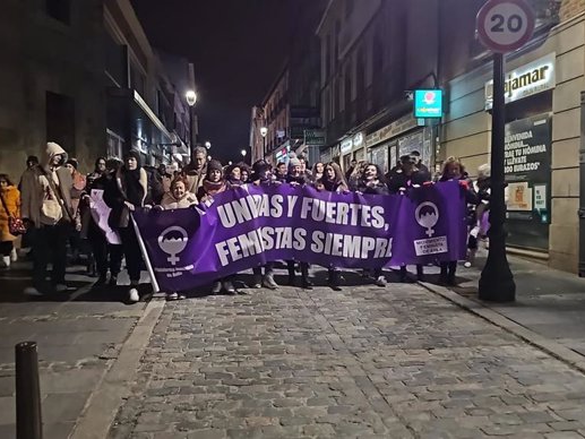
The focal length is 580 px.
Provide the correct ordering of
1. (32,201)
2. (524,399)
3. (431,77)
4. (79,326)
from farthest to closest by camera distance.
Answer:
(431,77), (32,201), (79,326), (524,399)

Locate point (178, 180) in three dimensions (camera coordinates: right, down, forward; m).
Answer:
(-1.61, -0.55, 8.17)

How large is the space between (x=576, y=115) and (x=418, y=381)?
6.89 m

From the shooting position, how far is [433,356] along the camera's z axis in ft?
17.9

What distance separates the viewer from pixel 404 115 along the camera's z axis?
19.9 meters

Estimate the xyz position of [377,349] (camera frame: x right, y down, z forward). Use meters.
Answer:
(0.82, 1.26, 5.71)

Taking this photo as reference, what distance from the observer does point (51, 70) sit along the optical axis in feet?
54.8

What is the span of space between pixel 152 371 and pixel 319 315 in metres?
2.59

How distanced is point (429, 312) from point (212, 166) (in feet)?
12.3

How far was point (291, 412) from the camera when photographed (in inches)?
162

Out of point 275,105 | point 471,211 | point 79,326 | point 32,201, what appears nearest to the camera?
point 79,326

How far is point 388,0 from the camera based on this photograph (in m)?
22.1

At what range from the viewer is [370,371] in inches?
199

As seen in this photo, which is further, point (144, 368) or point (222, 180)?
point (222, 180)

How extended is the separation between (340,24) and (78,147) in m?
20.3

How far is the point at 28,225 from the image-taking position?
8164 mm

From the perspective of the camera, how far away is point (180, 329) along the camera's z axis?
6.43 metres

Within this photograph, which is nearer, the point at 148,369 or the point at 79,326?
the point at 148,369

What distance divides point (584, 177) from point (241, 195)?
5.53 meters

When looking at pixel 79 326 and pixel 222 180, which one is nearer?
pixel 79 326

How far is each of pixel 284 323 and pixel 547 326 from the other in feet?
9.48

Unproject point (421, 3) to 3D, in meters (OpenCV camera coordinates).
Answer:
(3.94, -6.60, 17.99)

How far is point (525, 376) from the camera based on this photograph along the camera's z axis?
4.94 metres
